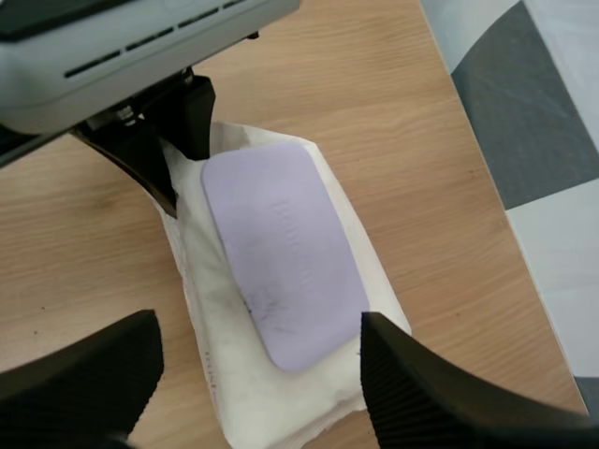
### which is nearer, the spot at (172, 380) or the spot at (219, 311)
spot at (219, 311)

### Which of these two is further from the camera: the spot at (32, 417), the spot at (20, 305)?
spot at (20, 305)

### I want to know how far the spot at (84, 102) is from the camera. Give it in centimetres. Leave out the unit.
9.0

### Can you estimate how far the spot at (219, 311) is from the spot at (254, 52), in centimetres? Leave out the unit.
22.4

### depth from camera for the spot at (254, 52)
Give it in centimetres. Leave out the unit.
30.2

